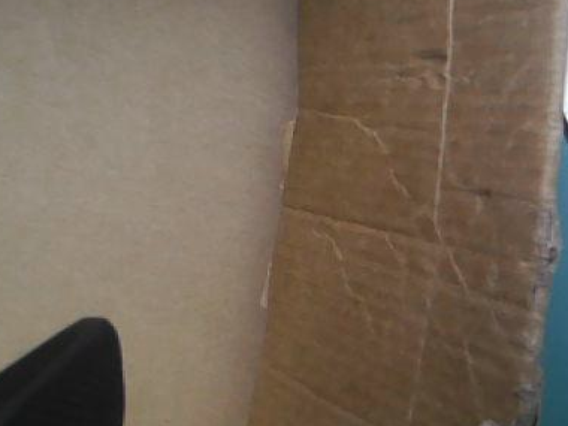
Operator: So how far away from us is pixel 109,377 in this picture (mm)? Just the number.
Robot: 120
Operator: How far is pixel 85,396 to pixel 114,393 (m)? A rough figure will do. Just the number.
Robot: 0.01
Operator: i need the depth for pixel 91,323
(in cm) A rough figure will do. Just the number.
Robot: 12
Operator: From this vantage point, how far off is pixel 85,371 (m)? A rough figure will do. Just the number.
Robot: 0.11
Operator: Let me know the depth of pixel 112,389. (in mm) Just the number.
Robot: 121
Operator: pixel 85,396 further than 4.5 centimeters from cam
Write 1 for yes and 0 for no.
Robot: 1
